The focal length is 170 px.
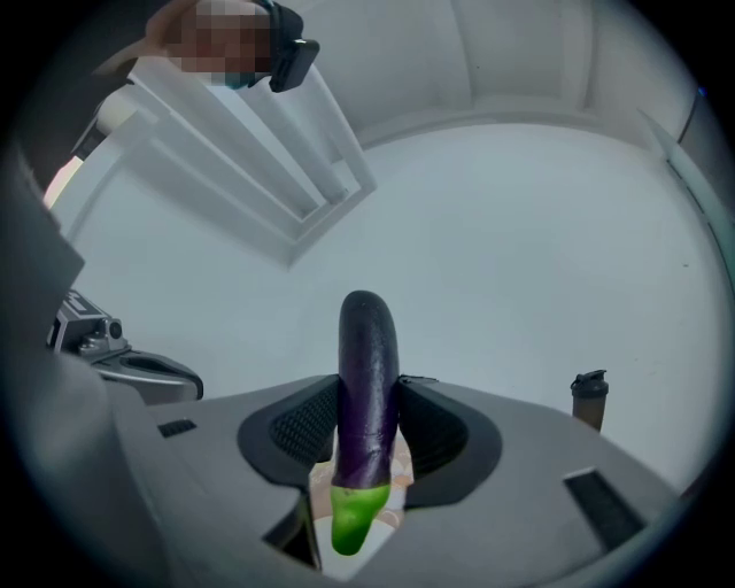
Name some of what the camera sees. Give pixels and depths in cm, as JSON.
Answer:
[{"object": "eggplant", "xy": [369, 379], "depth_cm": 9.9}]

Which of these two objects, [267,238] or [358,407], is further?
[267,238]

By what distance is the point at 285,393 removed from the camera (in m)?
0.07

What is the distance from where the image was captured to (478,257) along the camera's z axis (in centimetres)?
54.2

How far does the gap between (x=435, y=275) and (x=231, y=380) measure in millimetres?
963

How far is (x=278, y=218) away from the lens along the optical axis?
90.2cm

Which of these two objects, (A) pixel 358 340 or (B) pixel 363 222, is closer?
(A) pixel 358 340

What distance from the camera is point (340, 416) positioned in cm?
9.6

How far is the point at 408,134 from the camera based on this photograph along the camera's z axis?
1.07 meters

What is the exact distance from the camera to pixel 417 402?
8.4 centimetres

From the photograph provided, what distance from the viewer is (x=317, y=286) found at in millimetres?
797

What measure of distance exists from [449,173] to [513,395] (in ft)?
3.05

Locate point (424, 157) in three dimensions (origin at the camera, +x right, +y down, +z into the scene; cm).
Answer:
(30.3, -74.3, 78.7)

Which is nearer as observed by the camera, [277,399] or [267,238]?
[277,399]

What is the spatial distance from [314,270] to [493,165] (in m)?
1.02

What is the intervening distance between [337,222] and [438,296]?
25.48 inches

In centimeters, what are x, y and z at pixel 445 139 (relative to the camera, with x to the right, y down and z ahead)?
(44.8, -90.8, 77.6)

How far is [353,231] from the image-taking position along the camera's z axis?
0.81 meters
